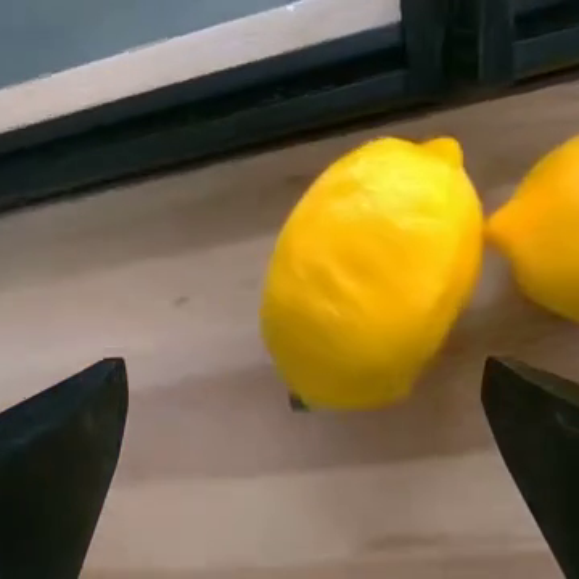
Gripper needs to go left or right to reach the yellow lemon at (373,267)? Right
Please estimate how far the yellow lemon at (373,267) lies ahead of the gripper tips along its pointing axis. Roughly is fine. About 1 cm
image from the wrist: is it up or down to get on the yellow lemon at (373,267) Up
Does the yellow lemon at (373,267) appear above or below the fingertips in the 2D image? Above
